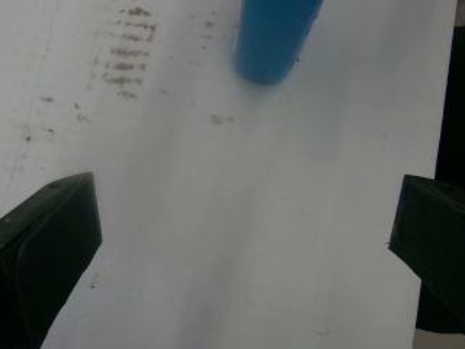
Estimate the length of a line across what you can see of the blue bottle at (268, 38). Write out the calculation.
Real span: about 4.0 cm
Opposite edges: (237, 34), (301, 43)
Span in the image = sqrt((301 - 237)^2 + (43 - 34)^2) = 65 px
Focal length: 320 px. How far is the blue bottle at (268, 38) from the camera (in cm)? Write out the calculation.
Distance = focal length * real span / span in the image = 320 * 4.0 / 65 = 19.7 cm
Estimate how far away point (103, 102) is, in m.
0.231
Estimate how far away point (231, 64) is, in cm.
23.6
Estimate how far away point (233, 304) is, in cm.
21.4
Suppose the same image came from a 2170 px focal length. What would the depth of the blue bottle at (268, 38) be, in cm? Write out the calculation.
Distance = focal length * real span / span in the image = 2170 * 4.0 / 65 = 133.5 cm
